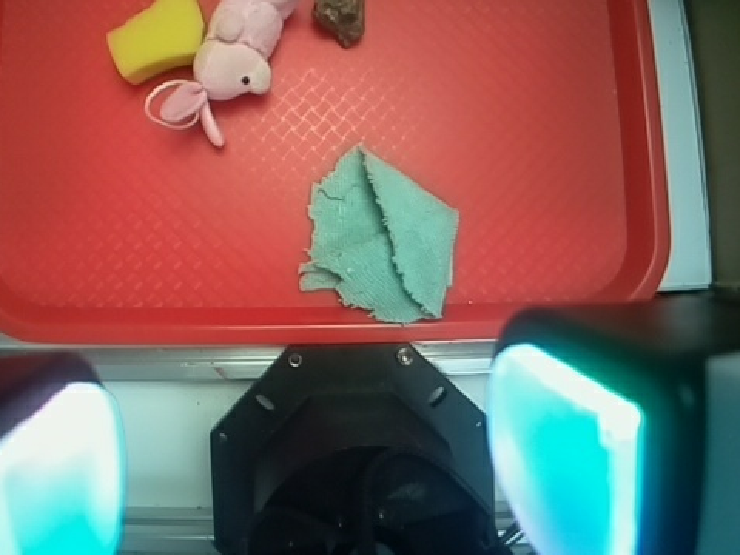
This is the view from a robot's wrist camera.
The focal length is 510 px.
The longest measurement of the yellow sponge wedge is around 5.5 cm.
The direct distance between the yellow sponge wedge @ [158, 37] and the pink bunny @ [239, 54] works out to 4.7 cm.
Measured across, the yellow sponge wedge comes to 3.6 cm.
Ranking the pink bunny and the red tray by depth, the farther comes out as the red tray.
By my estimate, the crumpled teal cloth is 28.1 cm from the camera.
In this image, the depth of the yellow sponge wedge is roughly 27.0 cm.
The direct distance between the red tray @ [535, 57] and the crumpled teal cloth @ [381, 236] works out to 14.7 cm.
